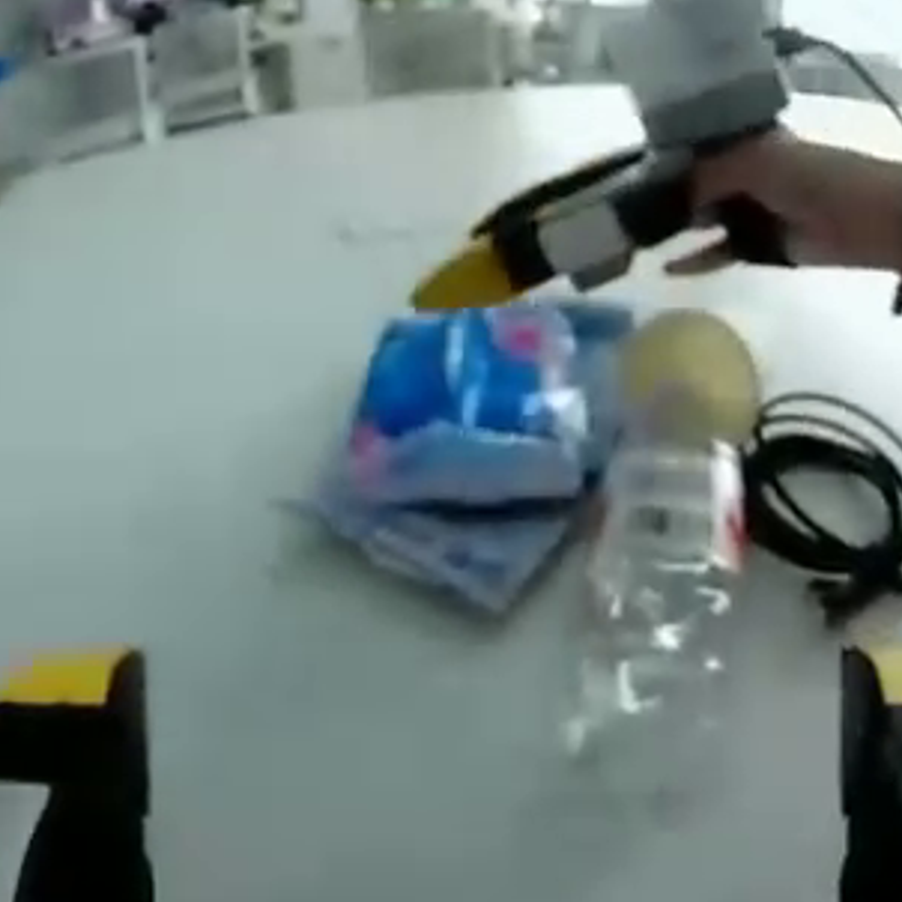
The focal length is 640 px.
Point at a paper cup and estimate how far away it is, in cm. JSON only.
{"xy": [694, 374], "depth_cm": 26.3}
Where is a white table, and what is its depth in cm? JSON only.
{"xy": [106, 374], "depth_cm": 35.4}
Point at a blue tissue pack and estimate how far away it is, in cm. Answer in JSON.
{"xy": [470, 389], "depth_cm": 28.0}
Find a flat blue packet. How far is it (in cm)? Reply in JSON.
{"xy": [443, 548], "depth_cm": 23.7}
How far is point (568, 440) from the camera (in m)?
0.285
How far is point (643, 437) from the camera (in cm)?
24.3
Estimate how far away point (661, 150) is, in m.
0.240
